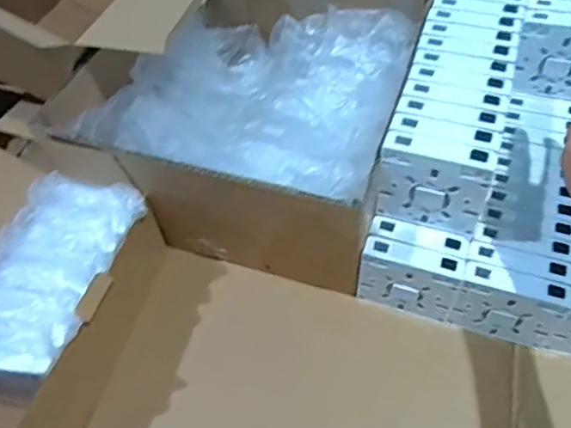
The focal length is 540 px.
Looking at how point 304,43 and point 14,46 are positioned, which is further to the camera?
point 304,43

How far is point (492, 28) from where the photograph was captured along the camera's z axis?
48.5cm

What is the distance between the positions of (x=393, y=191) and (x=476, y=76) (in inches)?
4.81

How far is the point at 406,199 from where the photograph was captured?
1.498ft

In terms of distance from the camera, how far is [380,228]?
47.9cm

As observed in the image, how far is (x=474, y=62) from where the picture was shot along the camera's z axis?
462 mm

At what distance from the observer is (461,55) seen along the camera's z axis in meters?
0.470

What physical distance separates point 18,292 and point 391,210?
12.44 inches

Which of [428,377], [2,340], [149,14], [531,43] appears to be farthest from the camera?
[149,14]

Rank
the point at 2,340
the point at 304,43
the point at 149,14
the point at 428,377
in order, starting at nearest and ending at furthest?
the point at 2,340
the point at 428,377
the point at 149,14
the point at 304,43

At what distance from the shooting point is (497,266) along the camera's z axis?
0.444 metres

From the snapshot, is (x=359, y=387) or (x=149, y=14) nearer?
(x=359, y=387)

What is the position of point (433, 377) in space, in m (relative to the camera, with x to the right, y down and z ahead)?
(0.127, 0.139, 0.456)

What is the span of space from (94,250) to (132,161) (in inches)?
3.21

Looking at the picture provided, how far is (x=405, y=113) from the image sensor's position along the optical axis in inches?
17.08

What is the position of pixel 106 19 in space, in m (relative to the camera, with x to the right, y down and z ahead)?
(-0.173, -0.190, 0.523)

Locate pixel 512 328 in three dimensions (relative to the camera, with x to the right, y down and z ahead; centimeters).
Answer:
(20.4, 10.2, 47.6)

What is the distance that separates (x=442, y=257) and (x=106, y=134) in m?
0.339

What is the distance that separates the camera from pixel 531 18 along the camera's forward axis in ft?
1.610

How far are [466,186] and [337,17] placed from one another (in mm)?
307

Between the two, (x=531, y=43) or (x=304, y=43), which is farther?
(x=304, y=43)

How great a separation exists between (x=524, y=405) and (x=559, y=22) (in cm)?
35.0

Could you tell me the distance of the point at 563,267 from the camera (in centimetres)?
44.1
